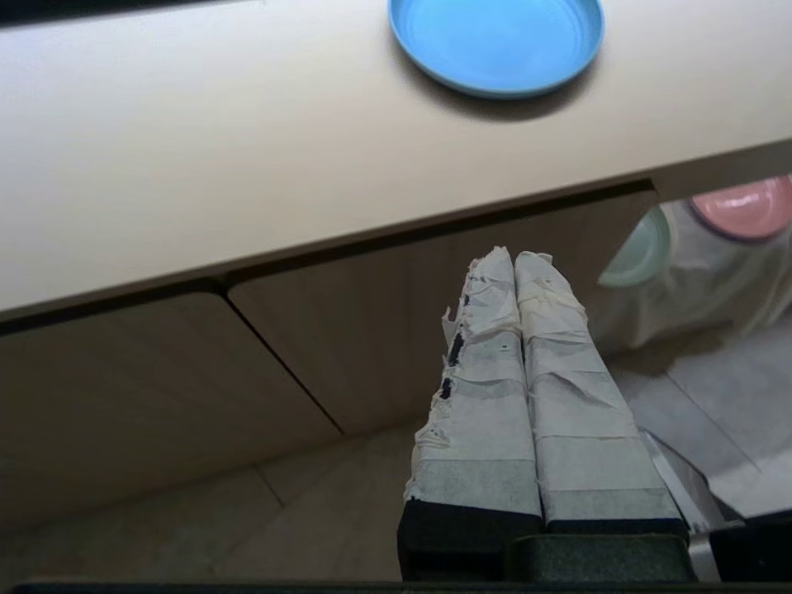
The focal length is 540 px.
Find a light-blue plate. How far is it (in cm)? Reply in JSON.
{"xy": [502, 47], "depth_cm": 50.1}
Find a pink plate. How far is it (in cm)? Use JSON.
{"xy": [748, 211], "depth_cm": 95.0}
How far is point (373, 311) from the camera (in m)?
0.56
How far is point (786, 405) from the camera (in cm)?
134.2
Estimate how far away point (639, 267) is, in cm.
89.0
